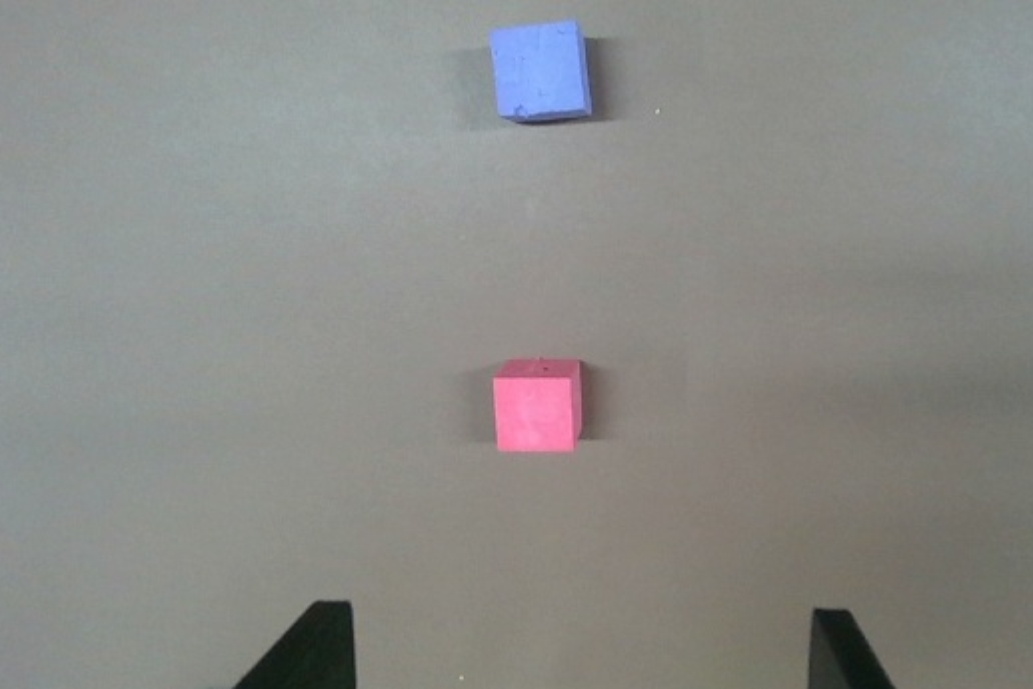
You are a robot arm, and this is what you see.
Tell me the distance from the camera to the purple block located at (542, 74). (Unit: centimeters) 53.7cm
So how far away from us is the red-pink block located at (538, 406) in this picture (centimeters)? 59.2cm
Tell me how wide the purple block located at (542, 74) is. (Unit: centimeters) 6.6cm
